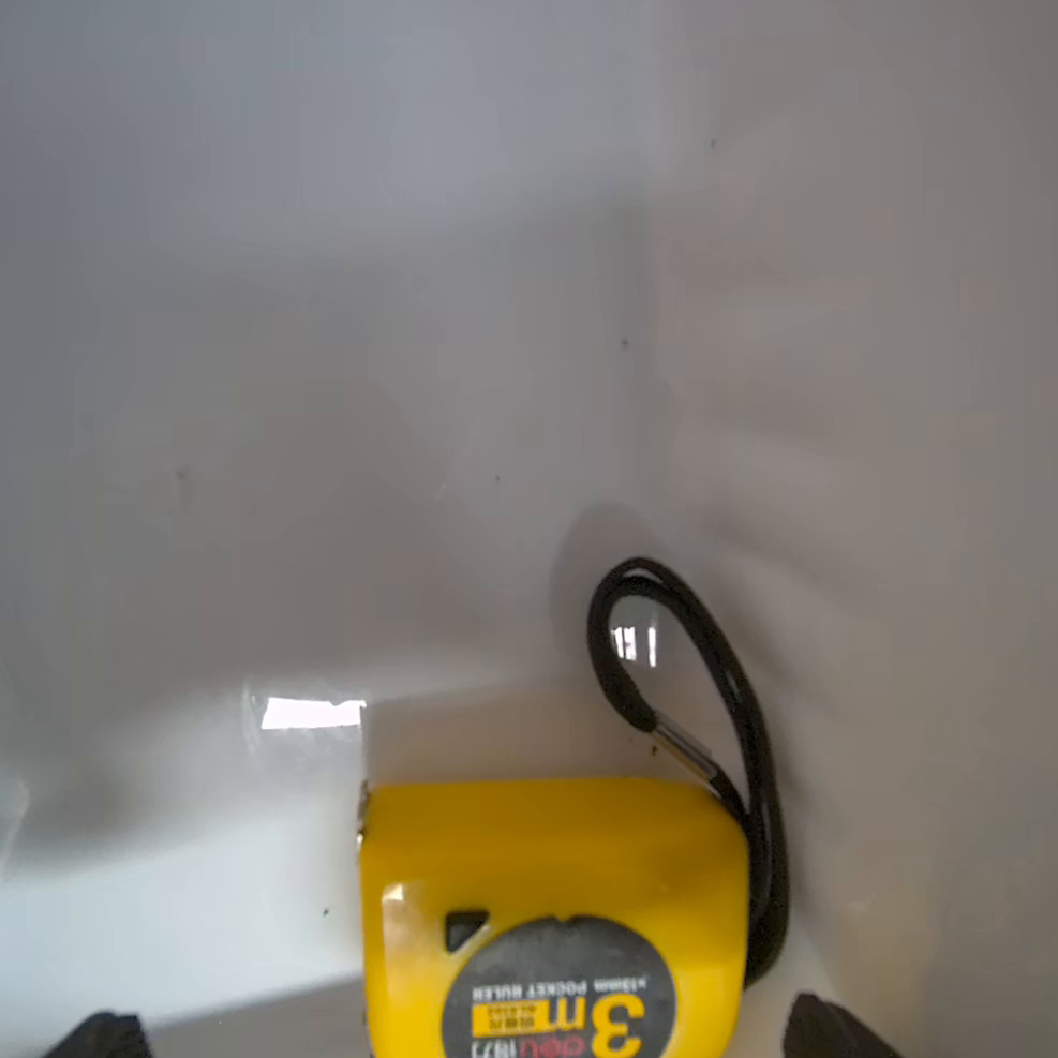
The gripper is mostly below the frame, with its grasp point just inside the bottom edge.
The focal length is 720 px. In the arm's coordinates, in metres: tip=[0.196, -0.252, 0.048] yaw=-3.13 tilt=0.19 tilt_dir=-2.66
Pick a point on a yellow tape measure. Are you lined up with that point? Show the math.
Yellow tape measure: at (555, 958)
Spot straight below the gripper: (459, 993)
Error right in the image: about 0.014 m
Error up in the image: about 0.004 m
Image right, in the arm's axes = (cos(yaw), sin(yaw)) = (cos(-3.13), sin(-3.13)) = (-1.000, -0.012)
Image up, in the arm's axes = (-sin(yaw), cos(yaw)) = (0.012, -1.000)
Move = error right * image right + error up * image up = 0.014 * (-1.000, -0.012) + 0.004 * (0.012, -1.000) = (-0.014, -0.004) m
Goal = tip + move = (0.196, -0.252) + (-0.014, -0.004) = (0.182, -0.256) m
Length of the move = sqrt((-0.014)^2 + (-0.004)^2) = 0.015 m
Lined up (within 0.02 m)? 0.015 < 0.02, so yes
